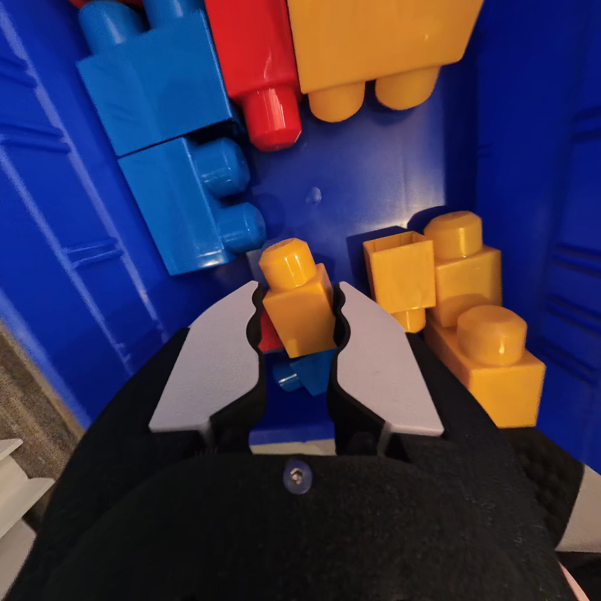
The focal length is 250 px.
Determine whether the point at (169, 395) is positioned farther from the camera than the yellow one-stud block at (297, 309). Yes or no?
No
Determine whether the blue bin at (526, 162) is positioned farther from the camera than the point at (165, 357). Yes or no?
Yes
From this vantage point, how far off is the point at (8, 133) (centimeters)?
9.0 centimeters
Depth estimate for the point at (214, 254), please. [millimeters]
140 millimeters
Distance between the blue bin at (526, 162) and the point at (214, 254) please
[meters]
0.152 meters
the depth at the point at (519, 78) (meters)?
0.103 meters
